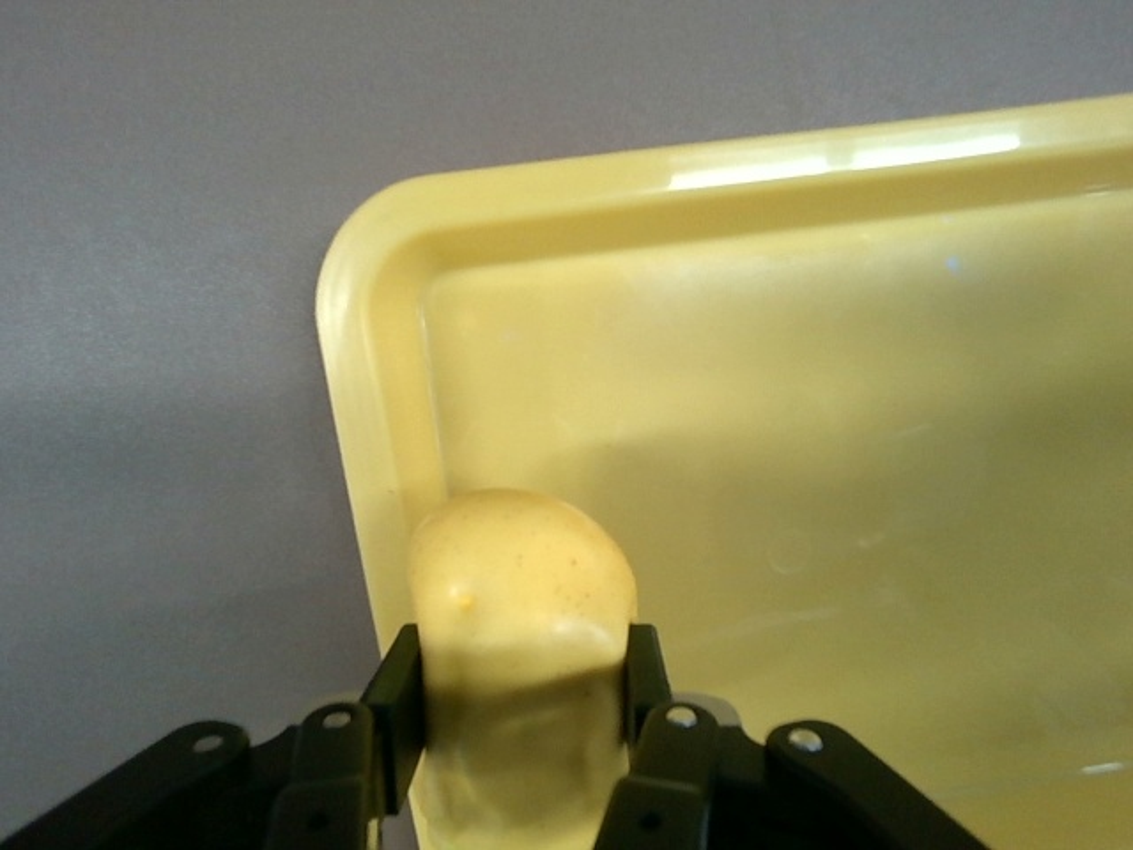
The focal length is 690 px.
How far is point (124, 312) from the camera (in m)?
0.217
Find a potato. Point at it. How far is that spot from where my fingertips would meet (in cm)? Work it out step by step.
Where the fingertips would meet: pixel (528, 691), depth: about 16.4 cm
Potato: pixel (524, 592), depth: about 13.1 cm
Ahead = object depth - fingertip depth = 13.1 - 16.4 = -3.3 cm
Right of the fingertips: about 0.1 cm
Down from the fingertips: about -3.2 cm
Distance = sqrt(ahead^2 + right^2 + down^2) = sqrt((-3.3)^2 + 0.1^2 + (-3.2)^2) = 4.6 cm
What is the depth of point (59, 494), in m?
0.225
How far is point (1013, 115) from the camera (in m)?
0.204
